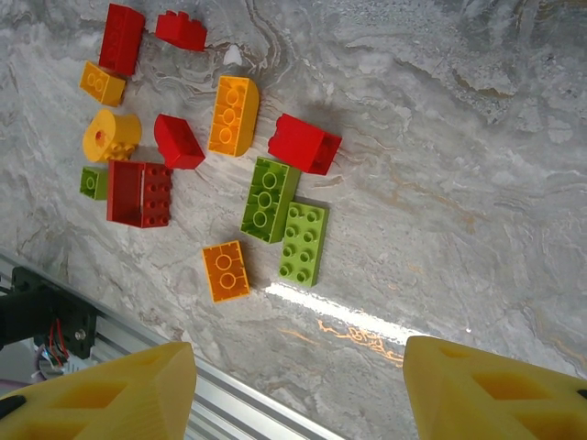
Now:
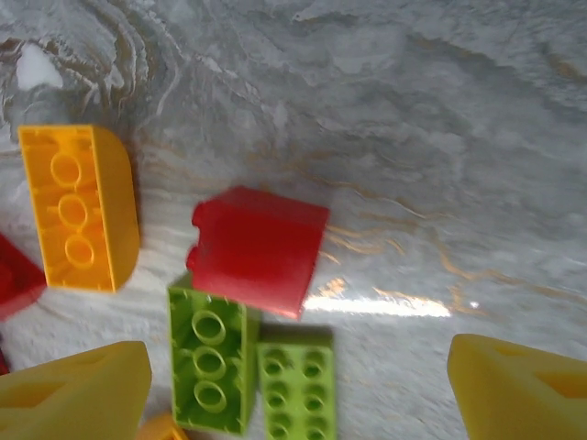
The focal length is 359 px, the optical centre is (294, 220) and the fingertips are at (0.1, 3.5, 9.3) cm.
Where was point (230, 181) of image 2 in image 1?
[300, 117]
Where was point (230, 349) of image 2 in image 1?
[276, 196]
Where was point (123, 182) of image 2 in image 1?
[253, 109]
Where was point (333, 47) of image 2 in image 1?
[360, 60]
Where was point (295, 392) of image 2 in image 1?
[301, 231]
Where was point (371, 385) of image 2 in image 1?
[342, 243]
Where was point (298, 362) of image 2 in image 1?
[306, 213]
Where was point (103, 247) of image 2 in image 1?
[235, 135]
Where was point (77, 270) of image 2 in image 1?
[221, 144]
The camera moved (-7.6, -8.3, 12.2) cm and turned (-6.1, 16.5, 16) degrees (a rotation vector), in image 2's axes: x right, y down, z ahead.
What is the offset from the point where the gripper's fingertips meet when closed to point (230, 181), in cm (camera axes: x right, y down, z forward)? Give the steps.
In image 1: (300, 117)
Lens distortion: small
Without the rotation = (300, 117) rotated by (6.1, -16.5, -16) degrees = (156, 86)
Shift in y = 86 - 181 = -95 px
Pixels from centre = 86 - 220 = -134 px
Depth = (focal length * move down - pixels from centre * move ahead) / shift = (359 * (-8.3) - (-134) * 12.2) / (-95) = (-2979.7 - (-1634.8)) / (-95) = -1344.9 / (-95) = 14.2 cm
Right of the camera = (x - centre x) * depth / focal length = (230 - 294) * 14.2 / 359 = -2.5 cm
Down from the camera = (y - centre y) * depth / focal length = (181 - 220) * 14.2 / 359 = -1.5 cm
From the fingertips = (right, down, depth) - fingertips = (-2.5, -1.5, 14.2) - (0.1, 3.5, 9.3) = (-2.6, -5.0, 4.9) cm
Is that point where the fingertips would close? no
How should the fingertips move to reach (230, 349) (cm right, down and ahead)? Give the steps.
In image 1: (276, 196)
Lens distortion: small
Without the rotation = (276, 196) rotated by (6.1, -16.5, -16) degrees = (156, 176)
Shift in y = 176 - 349 = -173 px
Pixels from centre = 176 - 220 = -44 px
Depth = (focal length * move down - pixels from centre * move ahead) / shift = (359 * (-8.3) - (-44) * 12.2) / (-173) = (-2979.7 - (-536.8)) / (-173) = -2442.9 / (-173) = 14.1 cm
Right of the camera = (x - centre x) * depth / focal length = (230 - 294) * 14.1 / 359 = -2.5 cm
Down from the camera = (y - centre y) * depth / focal length = (349 - 220) * 14.1 / 359 = 5.1 cm
From the fingertips = (right, down, depth) - fingertips = (-2.5, 5.1, 14.1) - (0.1, 3.5, 9.3) = (-2.6, 1.6, 4.8) cm
Is that point where the fingertips would close? no
